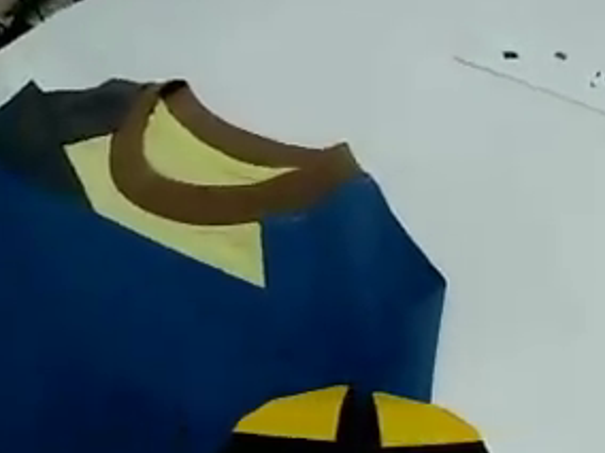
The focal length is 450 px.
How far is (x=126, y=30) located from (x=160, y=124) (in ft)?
0.593

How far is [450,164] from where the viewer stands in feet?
0.601

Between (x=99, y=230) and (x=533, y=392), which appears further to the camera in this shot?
(x=99, y=230)

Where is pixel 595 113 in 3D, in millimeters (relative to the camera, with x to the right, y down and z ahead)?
(151, -57, 192)

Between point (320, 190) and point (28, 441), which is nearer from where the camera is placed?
point (28, 441)

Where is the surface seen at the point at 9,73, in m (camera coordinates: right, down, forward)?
(-0.282, -0.136, 0.342)

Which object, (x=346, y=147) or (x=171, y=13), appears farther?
(x=171, y=13)

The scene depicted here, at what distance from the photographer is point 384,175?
7.26 inches

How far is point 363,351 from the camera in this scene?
13.2 cm

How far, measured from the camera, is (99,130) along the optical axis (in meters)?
0.233

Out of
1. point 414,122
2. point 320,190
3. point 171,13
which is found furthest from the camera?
point 171,13

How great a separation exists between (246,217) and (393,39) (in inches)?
6.47

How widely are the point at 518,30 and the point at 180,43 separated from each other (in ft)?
0.792

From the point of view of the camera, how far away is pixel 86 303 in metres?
0.157

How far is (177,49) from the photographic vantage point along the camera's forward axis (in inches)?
11.65

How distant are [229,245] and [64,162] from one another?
12.2cm

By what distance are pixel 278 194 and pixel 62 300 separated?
9.8 centimetres

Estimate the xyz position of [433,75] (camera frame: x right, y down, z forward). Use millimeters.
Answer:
(71, -83, 230)

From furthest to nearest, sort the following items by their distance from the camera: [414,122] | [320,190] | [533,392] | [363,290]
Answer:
[414,122]
[320,190]
[363,290]
[533,392]

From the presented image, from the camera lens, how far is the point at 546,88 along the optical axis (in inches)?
8.25

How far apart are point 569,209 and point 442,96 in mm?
91

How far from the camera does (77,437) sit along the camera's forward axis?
12.2 cm

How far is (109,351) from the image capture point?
0.466 ft
